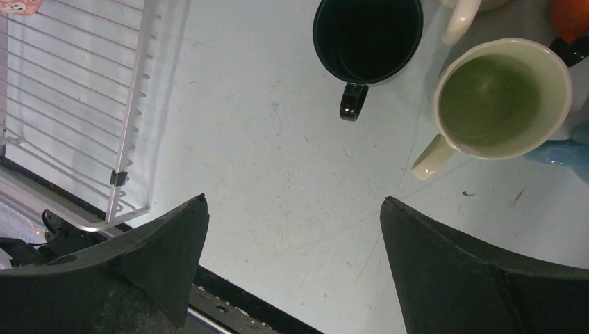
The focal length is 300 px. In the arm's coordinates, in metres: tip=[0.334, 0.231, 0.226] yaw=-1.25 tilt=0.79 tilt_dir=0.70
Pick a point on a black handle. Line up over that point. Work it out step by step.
Black handle: at (356, 90)
Spot straight below the gripper: (358, 152)
Error right in the picture ≈ 0.008 m
Error up in the picture ≈ 0.064 m
Picture right, in the arm's axes = (cos(yaw), sin(yaw)) = (cos(-1.25), sin(-1.25)) = (0.315, -0.949)
Picture up, in the arm's axes = (-sin(yaw), cos(yaw)) = (0.949, 0.315)
Move = error right × picture right + error up × picture up = 0.008 × (0.315, -0.949) + 0.064 × (0.949, 0.315) = (0.063, 0.013) m
Target = tip + move = (0.334, 0.231) + (0.063, 0.013) = (0.397, 0.244) m
Distance to move = √(0.063² + 0.013²) = 0.064 m
Lined up already (within 0.02 m)? 0.064 ≥ 0.02, so no
